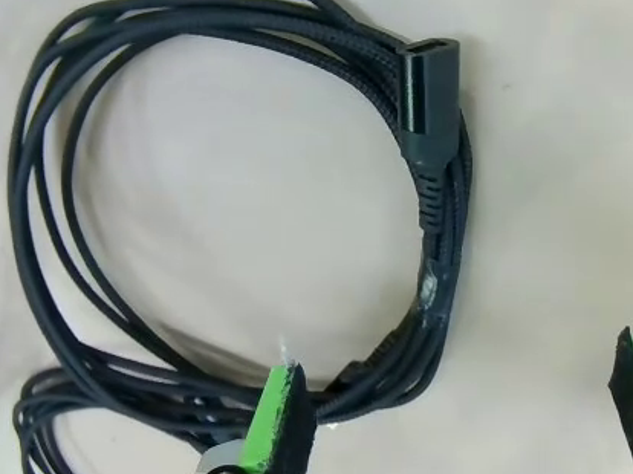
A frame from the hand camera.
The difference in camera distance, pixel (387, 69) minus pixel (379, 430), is -3.0 inches.
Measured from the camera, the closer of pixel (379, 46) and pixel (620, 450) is pixel (379, 46).
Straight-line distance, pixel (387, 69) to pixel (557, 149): 2.3 inches.
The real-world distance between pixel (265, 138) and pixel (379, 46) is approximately 2.0 inches.
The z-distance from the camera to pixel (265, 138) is 7.1 inches.
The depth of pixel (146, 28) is 6.2 inches.
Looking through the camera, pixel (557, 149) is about 6.3 inches away.
